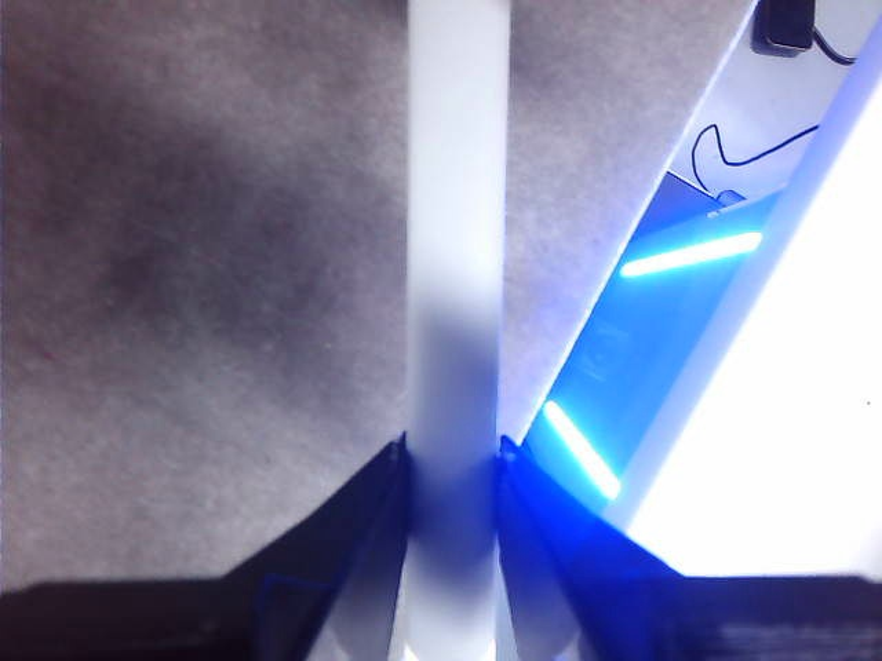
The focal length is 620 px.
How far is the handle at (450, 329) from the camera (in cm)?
11.6
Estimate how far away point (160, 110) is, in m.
0.19
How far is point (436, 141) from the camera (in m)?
0.11
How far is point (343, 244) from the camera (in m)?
0.20
